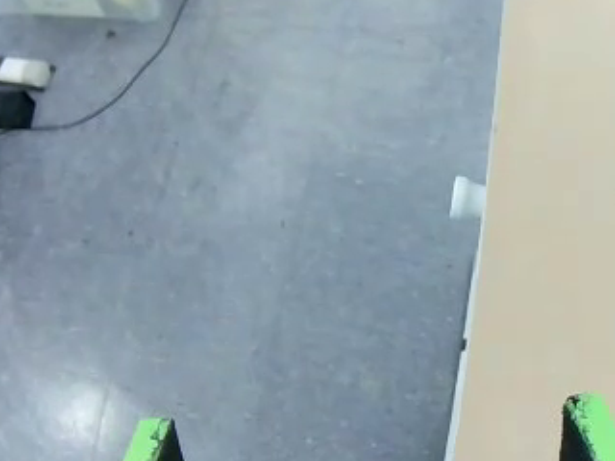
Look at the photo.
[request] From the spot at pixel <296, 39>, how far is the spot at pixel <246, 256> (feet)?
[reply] 1.7 ft
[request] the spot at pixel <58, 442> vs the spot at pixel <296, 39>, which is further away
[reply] the spot at pixel <296, 39>
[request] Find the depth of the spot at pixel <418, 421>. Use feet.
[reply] 4.1 ft
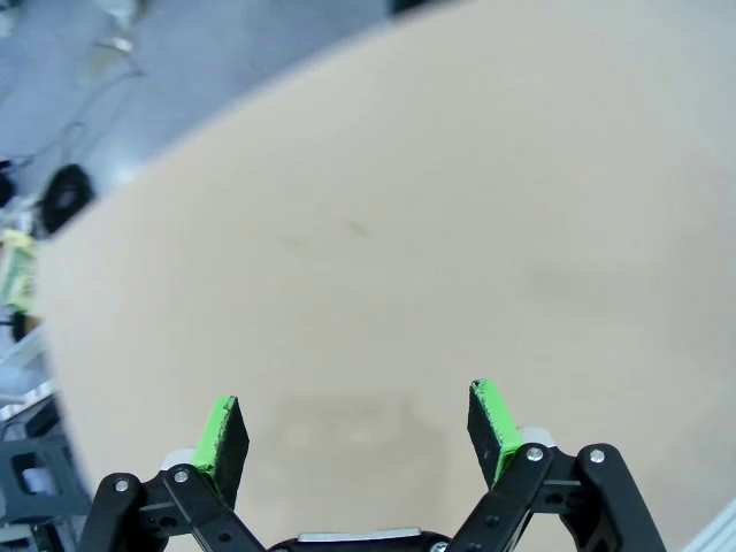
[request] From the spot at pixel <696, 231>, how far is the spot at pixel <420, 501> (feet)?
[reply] 1.1 ft
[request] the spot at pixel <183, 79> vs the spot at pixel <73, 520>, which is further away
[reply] the spot at pixel <183, 79>
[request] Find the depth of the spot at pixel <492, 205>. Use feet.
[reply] 1.1 ft
